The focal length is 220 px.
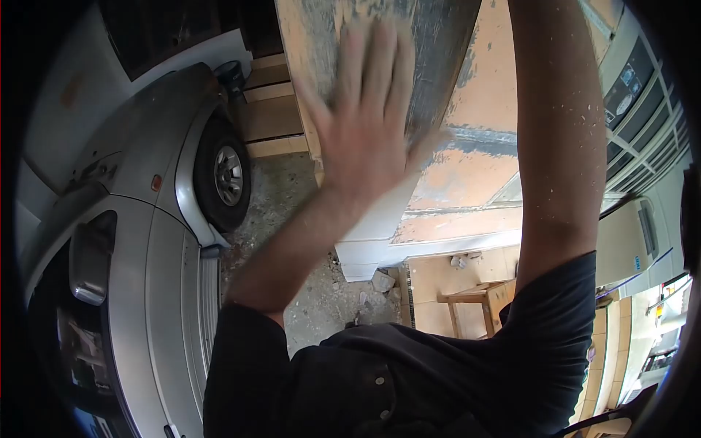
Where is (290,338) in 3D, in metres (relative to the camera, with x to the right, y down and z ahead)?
(-0.465, 0.820, 1.342)

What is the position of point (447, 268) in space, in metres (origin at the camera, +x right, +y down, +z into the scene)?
(0.546, 0.299, 1.266)

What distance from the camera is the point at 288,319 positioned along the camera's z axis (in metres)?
1.375

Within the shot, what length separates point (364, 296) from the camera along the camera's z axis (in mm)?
1448

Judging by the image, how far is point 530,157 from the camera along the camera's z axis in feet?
0.483

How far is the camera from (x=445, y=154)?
0.397 meters

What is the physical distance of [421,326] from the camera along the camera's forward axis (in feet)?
3.646

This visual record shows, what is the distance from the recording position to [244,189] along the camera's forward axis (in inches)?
62.70

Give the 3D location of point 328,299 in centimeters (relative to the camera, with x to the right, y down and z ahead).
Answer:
(-19.5, 54.0, 143.3)

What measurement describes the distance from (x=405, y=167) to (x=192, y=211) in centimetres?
115.7

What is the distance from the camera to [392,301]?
4.702ft

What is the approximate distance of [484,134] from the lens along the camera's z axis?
0.354 metres

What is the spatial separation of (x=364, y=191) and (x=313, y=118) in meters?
0.088

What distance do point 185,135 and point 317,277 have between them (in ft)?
3.935

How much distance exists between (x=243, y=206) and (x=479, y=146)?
1.660 metres

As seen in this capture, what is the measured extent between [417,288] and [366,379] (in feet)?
3.520

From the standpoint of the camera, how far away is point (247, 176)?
165.8 cm
